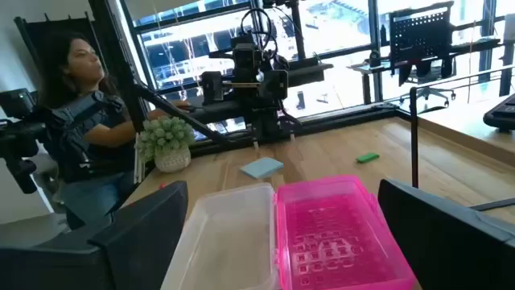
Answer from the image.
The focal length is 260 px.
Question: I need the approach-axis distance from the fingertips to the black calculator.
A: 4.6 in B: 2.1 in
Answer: A: 4.6 in

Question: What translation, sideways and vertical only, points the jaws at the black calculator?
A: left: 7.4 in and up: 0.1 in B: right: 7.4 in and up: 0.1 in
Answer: B: right: 7.4 in and up: 0.1 in

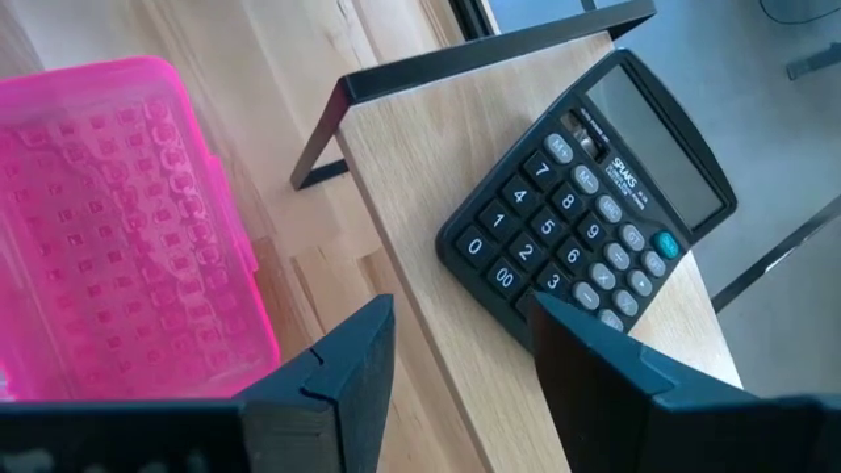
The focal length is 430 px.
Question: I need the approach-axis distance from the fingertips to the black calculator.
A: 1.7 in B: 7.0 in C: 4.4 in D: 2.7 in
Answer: C: 4.4 in

